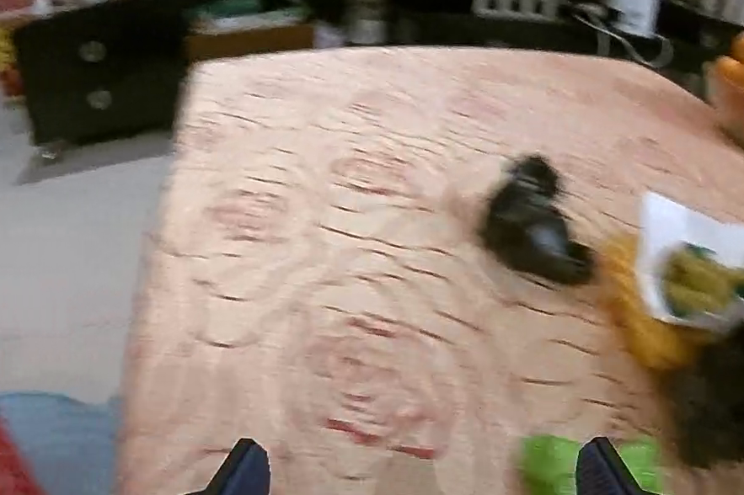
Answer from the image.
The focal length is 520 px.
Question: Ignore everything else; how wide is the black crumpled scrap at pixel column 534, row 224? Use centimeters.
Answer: 4.8 cm

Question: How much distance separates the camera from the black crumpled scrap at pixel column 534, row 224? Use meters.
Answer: 0.267 m

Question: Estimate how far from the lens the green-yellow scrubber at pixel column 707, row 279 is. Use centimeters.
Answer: 22.2 cm

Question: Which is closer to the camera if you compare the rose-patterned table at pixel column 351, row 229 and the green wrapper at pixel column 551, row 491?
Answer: the green wrapper

